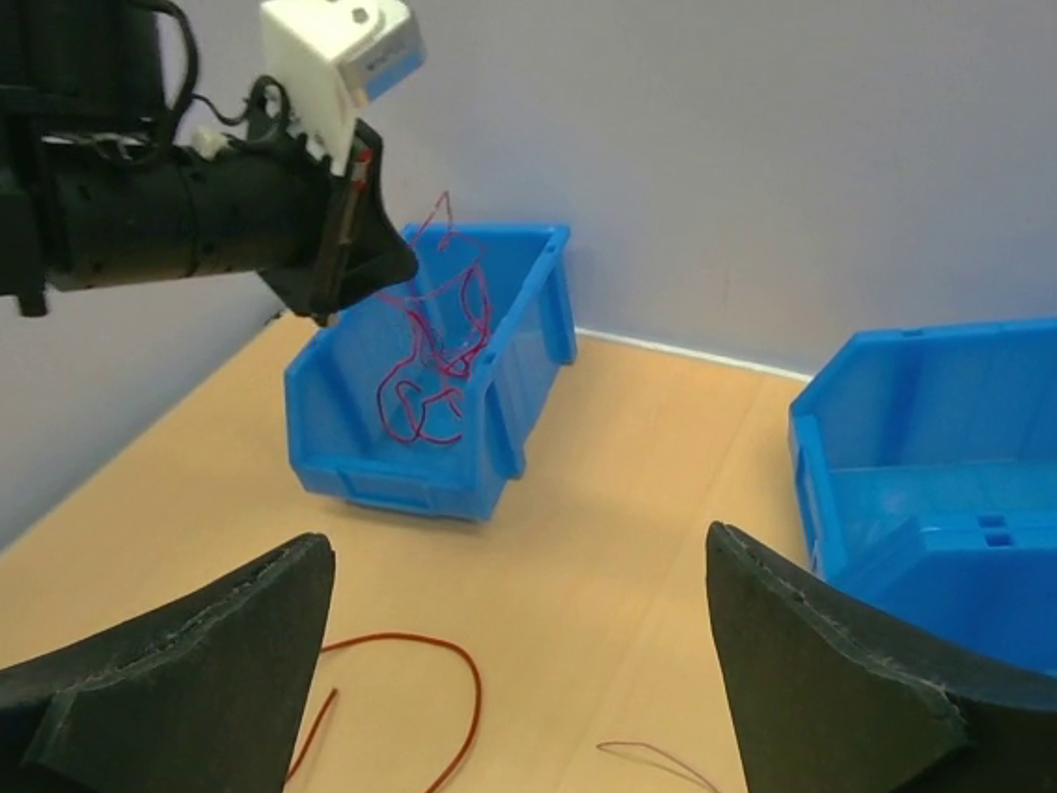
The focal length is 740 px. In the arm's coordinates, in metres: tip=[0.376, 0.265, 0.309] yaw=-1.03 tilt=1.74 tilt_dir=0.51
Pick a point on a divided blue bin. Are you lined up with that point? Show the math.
Divided blue bin: at (962, 454)
Where the gripper would land if lowered vertically: below the picture
Error right in the picture: about 0.243 m
Error up in the picture: about 0.261 m
Picture right, in the arm's axes = (cos(yaw), sin(yaw)) = (cos(-1.03), sin(-1.03)) = (0.515, -0.857)
Picture up, in the arm's axes = (-sin(yaw), cos(yaw)) = (0.857, 0.515)
Move = error right * picture right + error up * picture up = 0.243 * (0.515, -0.857) + 0.261 * (0.857, 0.515) = (0.349, -0.074) m
Goal = tip + move = (0.376, 0.265) + (0.349, -0.074) = (0.725, 0.191) m
Length of the move = sqrt(0.349^2 + (-0.074)^2) = 0.357 m
Lined up (within 0.02 m)? 0.357 >= 0.02, so no
